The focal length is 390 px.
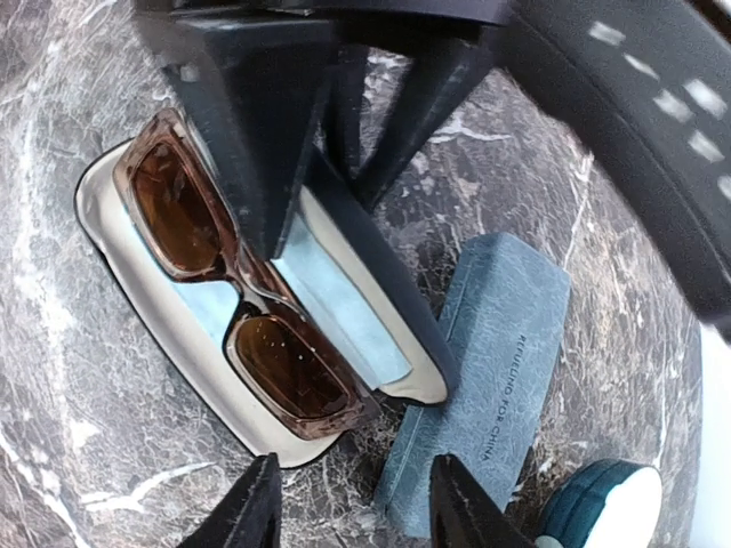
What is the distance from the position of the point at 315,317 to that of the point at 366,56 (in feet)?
0.30

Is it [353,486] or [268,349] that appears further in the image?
[353,486]

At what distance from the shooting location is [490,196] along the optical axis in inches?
9.12

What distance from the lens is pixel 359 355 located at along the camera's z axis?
0.14m

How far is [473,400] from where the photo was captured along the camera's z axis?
17.2 centimetres

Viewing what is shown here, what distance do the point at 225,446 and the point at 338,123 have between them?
146mm

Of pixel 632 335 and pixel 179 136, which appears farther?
pixel 632 335

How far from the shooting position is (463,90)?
0.09 metres

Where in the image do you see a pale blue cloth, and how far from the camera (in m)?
(331,285), 0.122 m

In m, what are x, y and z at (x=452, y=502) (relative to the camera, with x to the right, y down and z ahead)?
(0.021, 0.050, 0.074)

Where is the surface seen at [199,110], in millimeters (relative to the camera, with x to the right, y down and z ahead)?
(-41, -43, 91)

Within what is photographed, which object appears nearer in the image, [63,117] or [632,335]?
[63,117]

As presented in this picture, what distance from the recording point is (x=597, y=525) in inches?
6.51

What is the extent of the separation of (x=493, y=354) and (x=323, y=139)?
0.12 m

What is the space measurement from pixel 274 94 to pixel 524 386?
0.601 feet

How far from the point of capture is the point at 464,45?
7.9 cm

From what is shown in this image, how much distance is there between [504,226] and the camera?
0.765 feet

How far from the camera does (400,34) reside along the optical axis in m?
0.09
